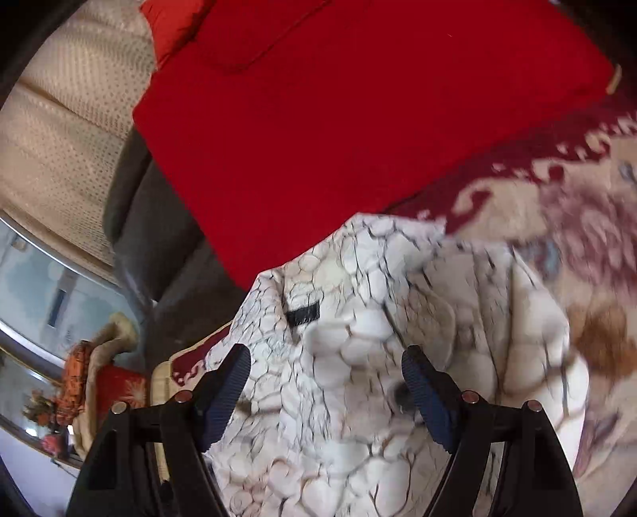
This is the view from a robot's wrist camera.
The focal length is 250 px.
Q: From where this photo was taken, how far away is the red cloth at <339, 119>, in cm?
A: 25.0 cm.
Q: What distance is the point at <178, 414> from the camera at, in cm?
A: 6.0 cm.
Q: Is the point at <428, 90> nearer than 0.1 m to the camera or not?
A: No.
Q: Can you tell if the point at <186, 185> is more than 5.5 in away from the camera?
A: Yes.
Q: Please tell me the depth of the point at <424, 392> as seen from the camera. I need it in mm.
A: 82 mm.
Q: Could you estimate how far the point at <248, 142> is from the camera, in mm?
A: 291 mm.
